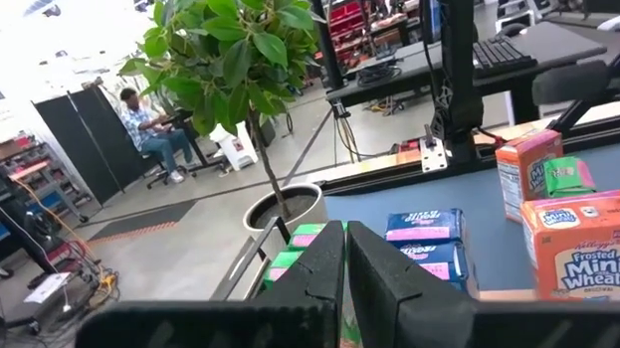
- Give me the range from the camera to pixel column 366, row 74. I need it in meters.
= 1.12
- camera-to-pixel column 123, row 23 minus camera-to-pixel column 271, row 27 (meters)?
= 4.49
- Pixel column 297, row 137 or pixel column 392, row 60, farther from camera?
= pixel column 297, row 137
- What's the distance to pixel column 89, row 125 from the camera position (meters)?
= 4.75
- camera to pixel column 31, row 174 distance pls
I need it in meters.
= 4.00
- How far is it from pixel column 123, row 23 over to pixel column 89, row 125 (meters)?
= 1.61
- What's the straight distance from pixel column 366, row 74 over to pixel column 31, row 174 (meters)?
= 4.66
